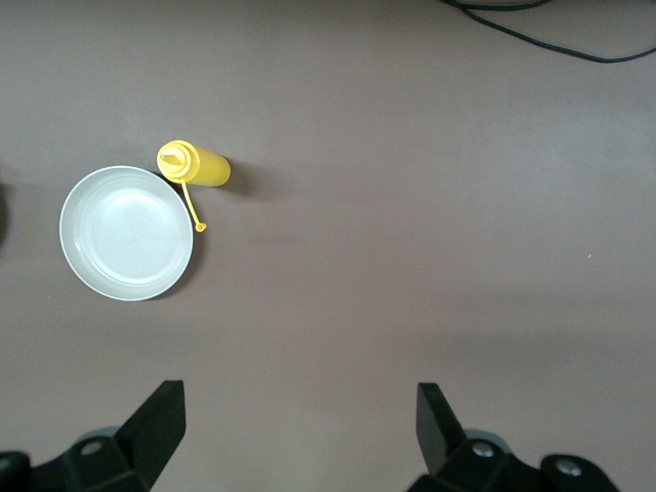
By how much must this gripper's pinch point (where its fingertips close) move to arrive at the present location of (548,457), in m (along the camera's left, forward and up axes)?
(-0.066, -0.065, 0.007)

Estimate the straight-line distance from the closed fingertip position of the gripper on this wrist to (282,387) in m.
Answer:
0.492

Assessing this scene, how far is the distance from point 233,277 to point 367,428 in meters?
0.320

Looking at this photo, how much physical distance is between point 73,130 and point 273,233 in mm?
333

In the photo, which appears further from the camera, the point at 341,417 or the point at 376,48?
the point at 341,417

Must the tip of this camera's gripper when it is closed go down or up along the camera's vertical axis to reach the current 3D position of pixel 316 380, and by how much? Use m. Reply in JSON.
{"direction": "down", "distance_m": 0.149}

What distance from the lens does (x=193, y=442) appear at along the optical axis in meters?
0.641

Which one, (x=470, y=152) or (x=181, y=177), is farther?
(x=470, y=152)

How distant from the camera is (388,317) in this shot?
60.4cm

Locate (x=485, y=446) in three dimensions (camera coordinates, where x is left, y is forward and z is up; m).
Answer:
(-0.041, 0.104, -0.053)

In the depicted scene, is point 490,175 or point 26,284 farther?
point 26,284

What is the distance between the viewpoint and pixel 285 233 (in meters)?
0.592

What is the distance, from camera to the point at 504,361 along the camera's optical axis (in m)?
0.607

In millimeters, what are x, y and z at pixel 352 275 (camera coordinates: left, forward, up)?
(-32, 597, -41)

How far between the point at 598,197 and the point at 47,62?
2.705 feet

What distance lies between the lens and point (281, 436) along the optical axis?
635mm

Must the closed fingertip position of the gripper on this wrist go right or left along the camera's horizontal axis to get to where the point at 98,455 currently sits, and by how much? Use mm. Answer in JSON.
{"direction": "left", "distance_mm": 50}

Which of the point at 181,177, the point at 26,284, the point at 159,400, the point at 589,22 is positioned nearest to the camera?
the point at 159,400

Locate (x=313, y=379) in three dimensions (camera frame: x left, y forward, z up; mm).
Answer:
(27, 621, -207)

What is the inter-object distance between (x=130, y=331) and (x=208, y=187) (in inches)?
10.26

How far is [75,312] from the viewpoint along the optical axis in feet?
2.025

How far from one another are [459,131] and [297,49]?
10.17 inches

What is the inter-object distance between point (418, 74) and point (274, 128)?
219mm

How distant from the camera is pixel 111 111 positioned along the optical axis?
0.577 meters

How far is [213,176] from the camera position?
513mm

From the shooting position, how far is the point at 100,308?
2.019 ft

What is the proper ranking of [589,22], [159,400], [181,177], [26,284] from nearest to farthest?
[159,400] → [181,177] → [589,22] → [26,284]
